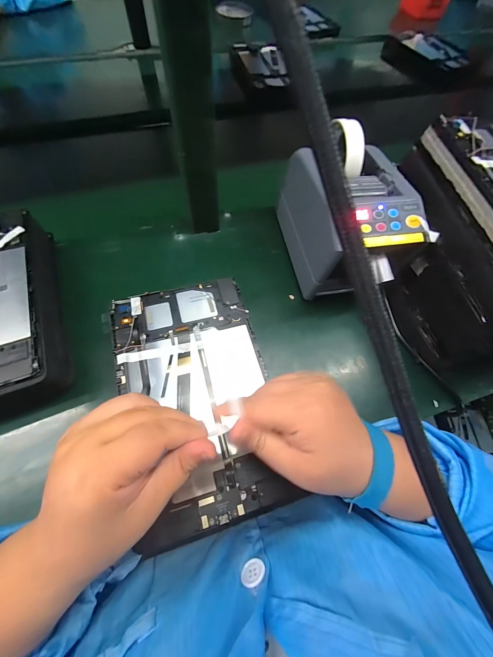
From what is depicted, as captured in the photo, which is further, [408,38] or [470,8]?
[470,8]

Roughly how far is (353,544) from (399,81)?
130.9 cm

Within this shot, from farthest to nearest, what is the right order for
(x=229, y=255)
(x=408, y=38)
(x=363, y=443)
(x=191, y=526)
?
(x=408, y=38), (x=229, y=255), (x=191, y=526), (x=363, y=443)

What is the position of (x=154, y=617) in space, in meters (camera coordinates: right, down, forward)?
(-0.062, 0.195, 0.181)

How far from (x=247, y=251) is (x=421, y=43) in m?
0.97

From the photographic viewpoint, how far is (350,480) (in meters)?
0.17

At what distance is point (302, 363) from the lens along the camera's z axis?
1.109 ft

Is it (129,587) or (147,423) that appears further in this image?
(129,587)

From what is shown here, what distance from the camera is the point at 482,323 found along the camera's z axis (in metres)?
0.27

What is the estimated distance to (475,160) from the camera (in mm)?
271

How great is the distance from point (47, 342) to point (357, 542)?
336 millimetres

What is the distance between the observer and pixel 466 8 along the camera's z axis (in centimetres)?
107.8

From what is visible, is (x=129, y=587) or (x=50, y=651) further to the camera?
(x=129, y=587)

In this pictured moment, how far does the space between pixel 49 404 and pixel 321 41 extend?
1235 mm

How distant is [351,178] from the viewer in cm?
31.0

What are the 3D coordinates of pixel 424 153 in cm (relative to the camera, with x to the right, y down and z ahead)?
(20.9, -20.5, 31.4)

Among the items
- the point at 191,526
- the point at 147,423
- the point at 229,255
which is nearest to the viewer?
the point at 147,423

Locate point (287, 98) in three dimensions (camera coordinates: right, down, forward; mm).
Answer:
(157, -876, 1022)

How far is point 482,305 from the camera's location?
26.4 cm

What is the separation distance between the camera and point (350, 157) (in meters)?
0.30

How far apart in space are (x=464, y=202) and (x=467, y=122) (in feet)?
0.32

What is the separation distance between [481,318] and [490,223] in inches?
3.67

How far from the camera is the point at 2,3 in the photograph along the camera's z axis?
0.75m
